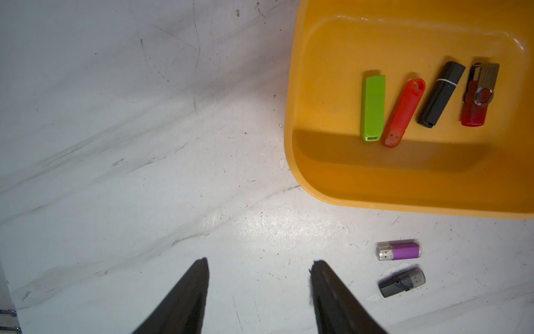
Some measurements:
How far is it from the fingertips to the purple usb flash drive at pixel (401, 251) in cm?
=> 21.1
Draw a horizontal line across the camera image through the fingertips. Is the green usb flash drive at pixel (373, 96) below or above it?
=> above
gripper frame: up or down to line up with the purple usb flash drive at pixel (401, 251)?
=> down
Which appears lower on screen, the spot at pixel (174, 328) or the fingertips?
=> the spot at pixel (174, 328)
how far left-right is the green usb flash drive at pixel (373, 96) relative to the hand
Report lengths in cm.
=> 10.6 right
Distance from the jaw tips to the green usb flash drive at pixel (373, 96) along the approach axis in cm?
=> 12.7
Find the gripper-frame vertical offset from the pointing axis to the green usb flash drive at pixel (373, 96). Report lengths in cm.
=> 6.1 up
